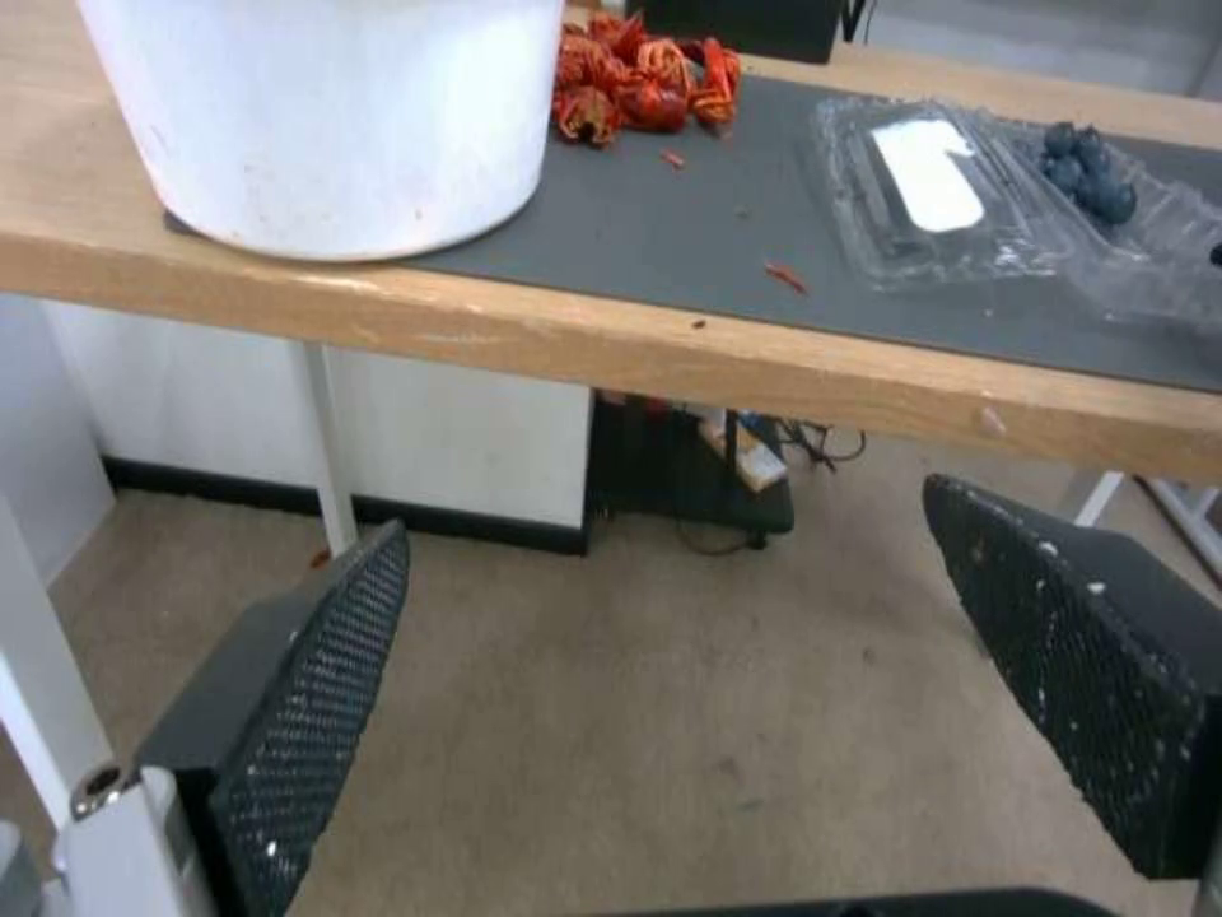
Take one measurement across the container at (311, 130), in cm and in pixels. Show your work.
Physical size: about 17.0 cm
Edge pixels: (130, 130), (546, 130)
Size in pixels = 546 - 130 = 416 px
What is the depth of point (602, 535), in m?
1.268
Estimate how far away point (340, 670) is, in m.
0.091
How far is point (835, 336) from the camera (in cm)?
26.6
